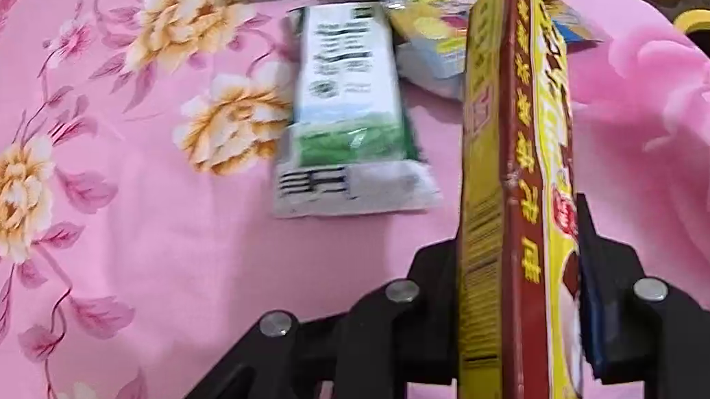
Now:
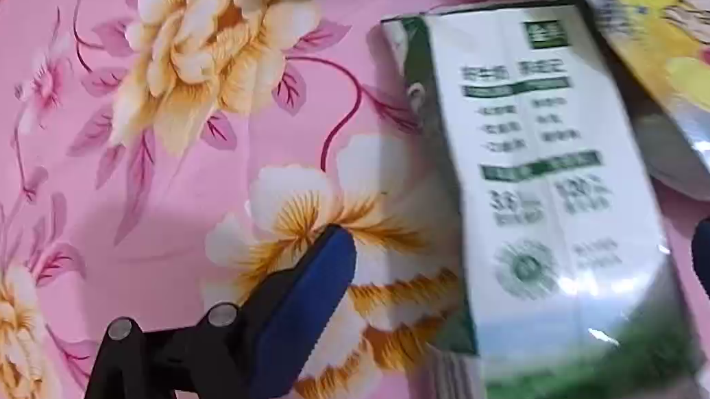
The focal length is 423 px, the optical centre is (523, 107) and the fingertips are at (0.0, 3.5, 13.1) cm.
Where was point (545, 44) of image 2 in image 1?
[362, 16]
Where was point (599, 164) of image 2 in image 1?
[369, 56]
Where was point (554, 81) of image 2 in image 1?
[360, 29]
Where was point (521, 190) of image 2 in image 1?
[330, 64]
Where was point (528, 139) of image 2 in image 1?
[340, 48]
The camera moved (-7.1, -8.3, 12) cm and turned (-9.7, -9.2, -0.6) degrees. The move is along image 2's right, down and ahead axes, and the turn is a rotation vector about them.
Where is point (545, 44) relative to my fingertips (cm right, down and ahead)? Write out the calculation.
In image 1: (362, 16)
Lens distortion: too large to triangulate
Estimated depth ~ 13.8 cm
Right of the camera = (x - centre x) * depth / focal length = (545 - 523) * 13.8 / 423 = 0.7 cm
Down from the camera = (y - centre y) * depth / focal length = (44 - 107) * 13.8 / 423 = -2.1 cm
Offset = (right, down, depth) - fingertips = (0.7, -2.1, 13.8) - (0.0, 3.5, 13.1) = (0.7, -5.6, 0.7) cm
Between the fingers? no
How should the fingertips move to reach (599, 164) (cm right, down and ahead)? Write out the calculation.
In image 1: (369, 56)
Lens distortion: small
Corrected for the turn = (369, 56) rotated by (9.7, 9.2, 0.6) degrees = (439, -16)
Shift in y = -16 - 164 = -180 px
Pixels from centre = -16 - 107 = -123 px
Depth = (focal length * move down - pixels from centre * move ahead) / shift = (423 * (-8.3) - (-123) * 12) / (-180) = (-3510.9 - (-1476)) / (-180) = -2034.9 / (-180) = 11.3 cm
Right of the camera = (x - centre x) * depth / focal length = (599 - 523) * 11.3 / 423 = 2.0 cm
Down from the camera = (y - centre y) * depth / focal length = (164 - 107) * 11.3 / 423 = 1.5 cm
Offset = (right, down, depth) - fingertips = (2.0, 1.5, 11.3) - (0.0, 3.5, 13.1) = (2.0, -2.0, -1.8) cm
Between the fingers? no
